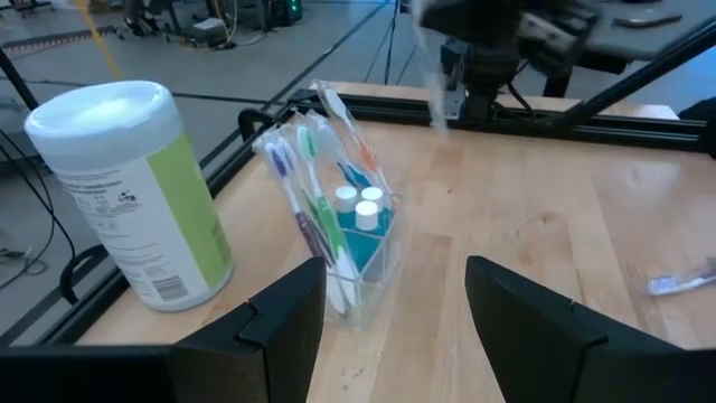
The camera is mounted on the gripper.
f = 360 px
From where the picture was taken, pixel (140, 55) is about 395.6 centimetres away.
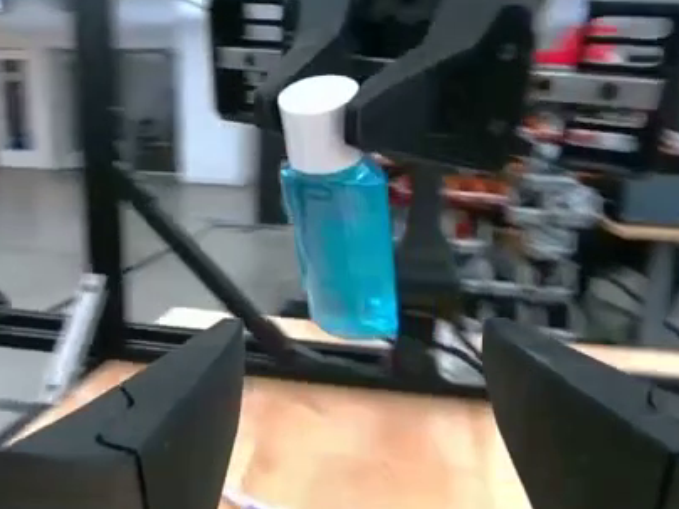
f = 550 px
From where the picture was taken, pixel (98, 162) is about 58.7 centimetres away.
